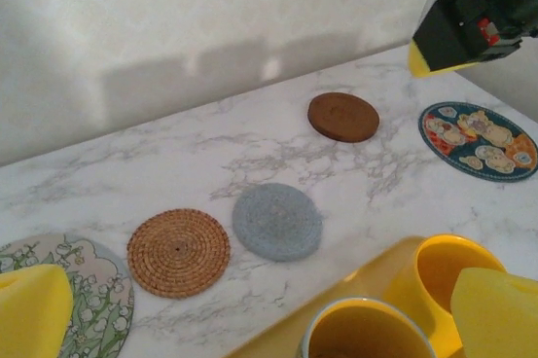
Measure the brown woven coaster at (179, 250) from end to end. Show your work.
True span ≈ 10.6 cm
Opposite edges: (127, 253), (229, 253)
Span in the image = 229 - 127 = 102 px
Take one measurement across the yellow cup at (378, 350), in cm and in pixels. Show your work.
True span ≈ 8.7 cm
Opposite edges: (298, 350), (432, 350)
Span in the image = 432 - 298 = 134 px
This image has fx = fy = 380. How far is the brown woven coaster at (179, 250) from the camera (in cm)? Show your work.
Distance = focal length × true span / span in the image = 380 × 10.6 / 102 = 39.5 cm
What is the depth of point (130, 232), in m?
0.420
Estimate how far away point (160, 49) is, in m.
0.498
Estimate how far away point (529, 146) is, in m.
0.583
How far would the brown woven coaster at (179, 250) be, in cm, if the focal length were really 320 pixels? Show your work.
Distance = focal length × true span / span in the image = 320 × 10.6 / 102 = 33.3 cm
